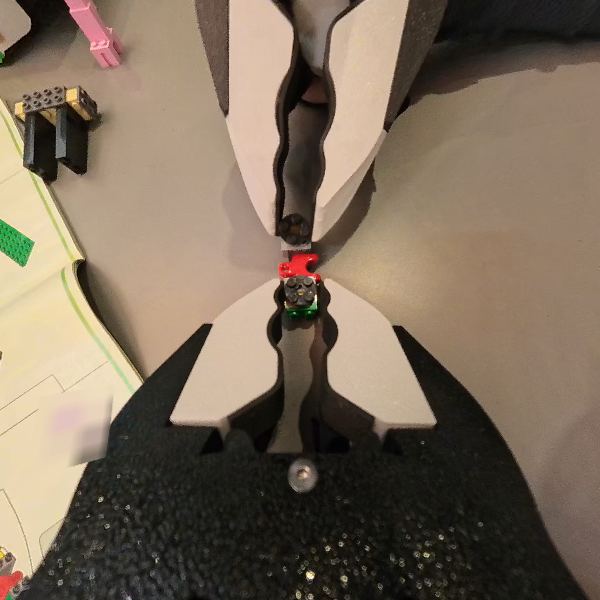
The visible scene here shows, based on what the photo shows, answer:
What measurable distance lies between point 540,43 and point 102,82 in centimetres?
34.5

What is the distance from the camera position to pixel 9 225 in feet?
0.58

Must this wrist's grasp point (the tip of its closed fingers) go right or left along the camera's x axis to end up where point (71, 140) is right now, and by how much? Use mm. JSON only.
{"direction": "left", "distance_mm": 165}

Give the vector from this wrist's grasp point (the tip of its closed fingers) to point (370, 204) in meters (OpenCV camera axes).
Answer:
(0.044, -0.051, 0.015)

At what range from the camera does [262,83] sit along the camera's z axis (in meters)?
0.10

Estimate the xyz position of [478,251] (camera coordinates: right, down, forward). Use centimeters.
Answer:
(10.3, -2.8, 14.5)

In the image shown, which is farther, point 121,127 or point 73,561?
point 121,127

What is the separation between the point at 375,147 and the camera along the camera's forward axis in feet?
0.36

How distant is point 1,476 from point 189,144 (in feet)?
0.74

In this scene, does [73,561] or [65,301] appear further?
[65,301]

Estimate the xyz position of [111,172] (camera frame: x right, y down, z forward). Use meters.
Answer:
(-0.140, -0.095, 0.187)

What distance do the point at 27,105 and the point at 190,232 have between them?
158 mm

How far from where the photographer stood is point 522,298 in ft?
0.44

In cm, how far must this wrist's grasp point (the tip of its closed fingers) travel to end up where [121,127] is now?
19.8

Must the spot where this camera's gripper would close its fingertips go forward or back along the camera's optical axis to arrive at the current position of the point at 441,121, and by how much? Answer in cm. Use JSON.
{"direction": "forward", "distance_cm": 2.8}

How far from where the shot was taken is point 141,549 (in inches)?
1.60

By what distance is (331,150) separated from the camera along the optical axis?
0.11 m

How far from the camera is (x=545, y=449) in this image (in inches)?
4.54

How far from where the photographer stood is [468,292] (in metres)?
0.14

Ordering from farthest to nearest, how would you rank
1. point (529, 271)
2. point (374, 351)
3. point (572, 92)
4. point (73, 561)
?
1. point (572, 92)
2. point (529, 271)
3. point (374, 351)
4. point (73, 561)

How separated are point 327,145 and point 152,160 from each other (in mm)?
148

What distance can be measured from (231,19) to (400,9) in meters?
0.06

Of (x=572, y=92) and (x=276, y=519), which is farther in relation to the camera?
(x=572, y=92)

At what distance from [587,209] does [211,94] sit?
0.27 m

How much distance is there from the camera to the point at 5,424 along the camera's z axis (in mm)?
132

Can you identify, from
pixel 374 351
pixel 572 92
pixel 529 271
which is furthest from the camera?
pixel 572 92

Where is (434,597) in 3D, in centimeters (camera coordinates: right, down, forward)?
(2.0, 4.3, 3.7)
